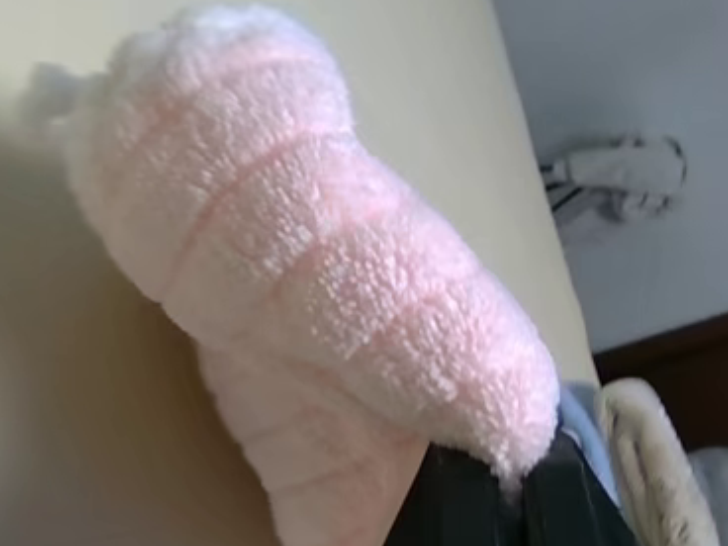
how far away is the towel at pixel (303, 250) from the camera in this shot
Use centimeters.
About 10.4 cm.
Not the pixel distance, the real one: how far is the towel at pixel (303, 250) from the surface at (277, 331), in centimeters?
About 1.2 cm.
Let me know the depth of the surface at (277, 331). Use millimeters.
About 106 mm.
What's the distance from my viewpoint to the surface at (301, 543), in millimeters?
About 121 mm.
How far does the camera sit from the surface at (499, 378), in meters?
About 0.098 m.
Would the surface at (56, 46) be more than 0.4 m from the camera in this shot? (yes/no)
No.
